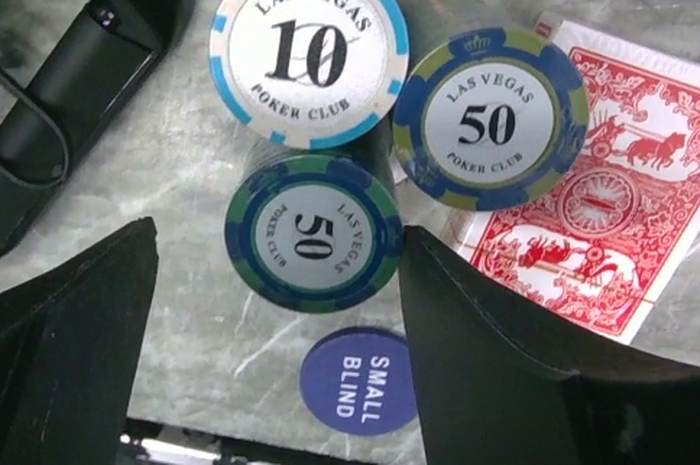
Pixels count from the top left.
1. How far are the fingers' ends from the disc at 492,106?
2.3 in
